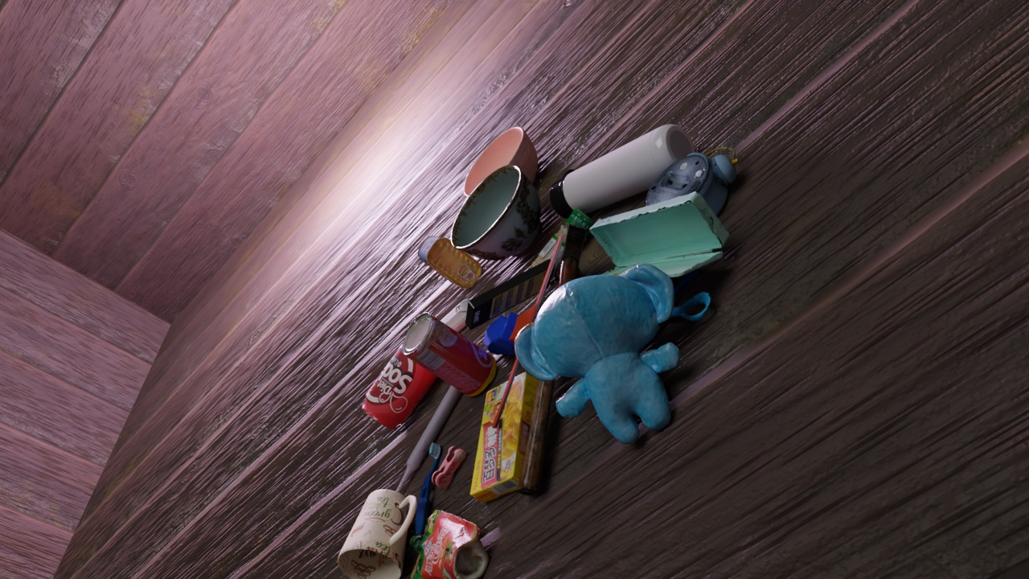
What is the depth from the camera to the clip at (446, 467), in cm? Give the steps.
Edges: (460, 447), (436, 487)
Actual size parallel to the image plane: about 6.0 cm
Apparent size = sqrt((460 - 436)^2 + (487 - 447)^2) = 47 px
Focal length: about 740 px
Depth = focal length * actual size / apparent size = 740 * 6.0 / 47 = 94.5 cm
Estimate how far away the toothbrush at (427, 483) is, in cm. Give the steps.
Edges: (437, 443), (416, 535)
Actual size parallel to the image plane: about 12.4 cm
Apparent size = sqrt((437 - 416)^2 + (535 - 443)^2) = 94 px
Depth = focal length * actual size / apparent size = 740 * 12.4 / 94 = 97.6 cm
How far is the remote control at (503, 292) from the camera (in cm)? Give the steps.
Edges: (467, 327), (548, 260)
Actual size parallel to the image plane: about 14.0 cm
Apparent size = sqrt((548 - 467)^2 + (327 - 260)^2) = 105 px
Depth = focal length * actual size / apparent size = 740 * 14.0 / 105 = 98.7 cm
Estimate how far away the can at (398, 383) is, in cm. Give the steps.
Edges: (417, 364), (375, 420)
Actual size parallel to the image plane: about 10.8 cm
Apparent size = sqrt((417 - 375)^2 + (420 - 364)^2) = 70 px
Depth = focal length * actual size / apparent size = 740 * 10.8 / 70 = 114.2 cm
